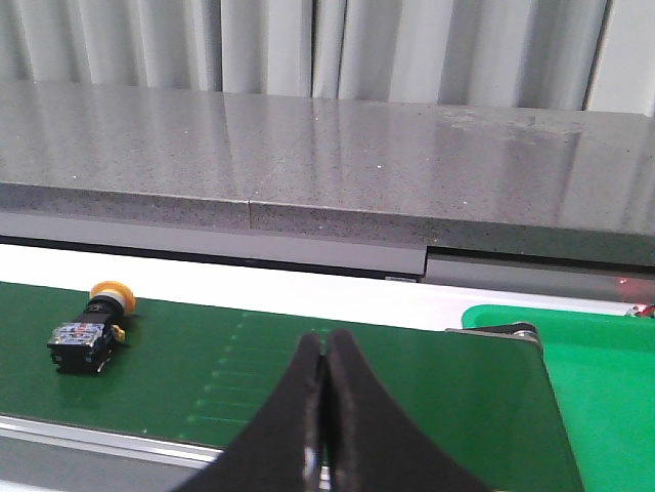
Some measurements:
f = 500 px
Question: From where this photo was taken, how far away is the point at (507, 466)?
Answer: It's roughly 12.3 inches from the lens.

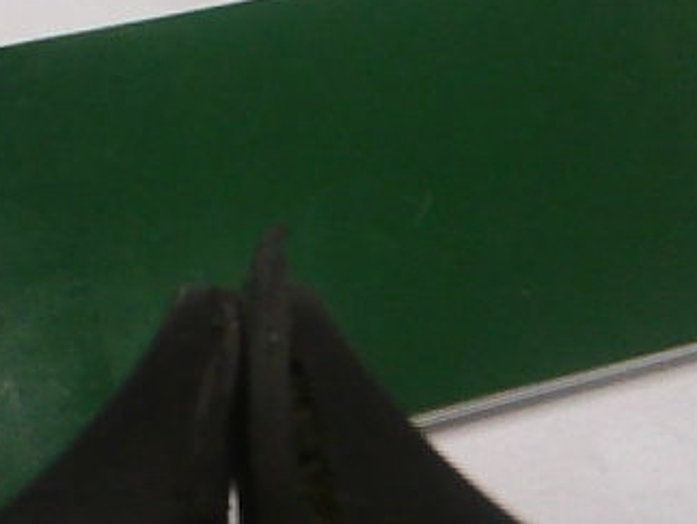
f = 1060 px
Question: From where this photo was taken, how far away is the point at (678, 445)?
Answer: It's roughly 16.1 inches from the lens.

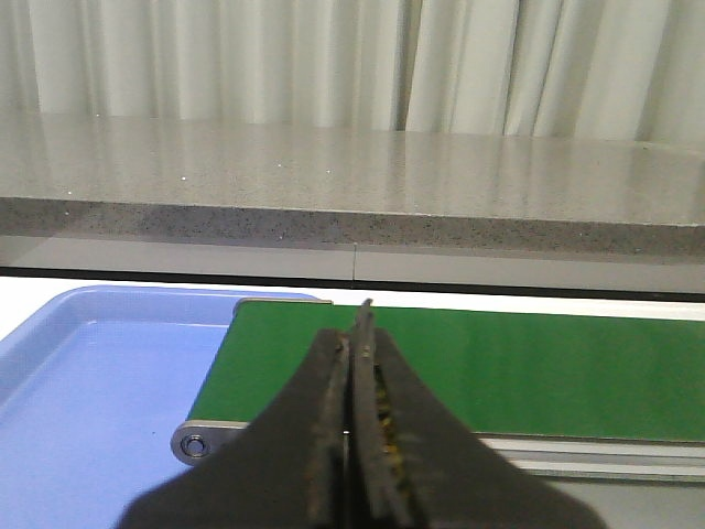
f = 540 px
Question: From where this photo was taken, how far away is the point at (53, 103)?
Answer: It's roughly 41.1 inches from the lens.

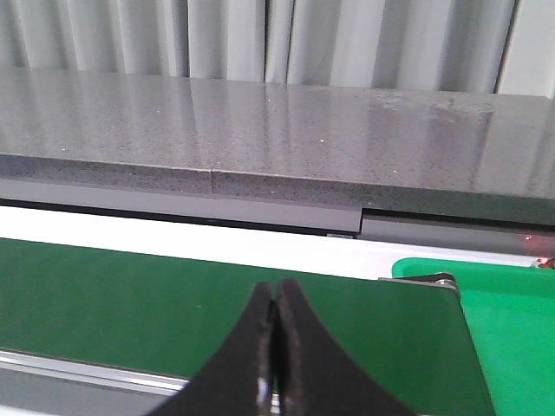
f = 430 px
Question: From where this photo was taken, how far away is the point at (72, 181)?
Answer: It's roughly 25.7 inches from the lens.

